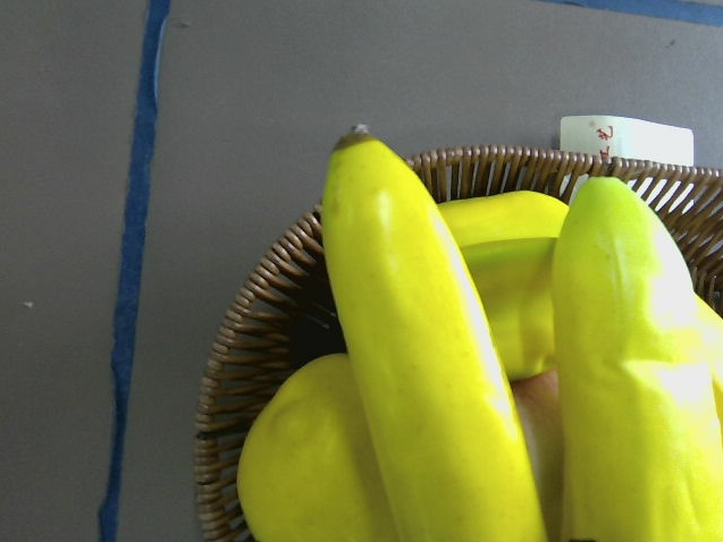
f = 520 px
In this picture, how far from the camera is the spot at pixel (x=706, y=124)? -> 25.5 cm
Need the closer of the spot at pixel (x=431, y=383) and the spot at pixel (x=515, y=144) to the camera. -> the spot at pixel (x=431, y=383)
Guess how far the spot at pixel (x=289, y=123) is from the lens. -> 23.9 cm
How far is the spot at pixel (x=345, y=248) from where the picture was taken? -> 13.7 cm
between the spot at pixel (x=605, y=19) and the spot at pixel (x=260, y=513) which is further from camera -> the spot at pixel (x=605, y=19)
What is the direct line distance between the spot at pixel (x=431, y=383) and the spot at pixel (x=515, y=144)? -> 15.9 cm
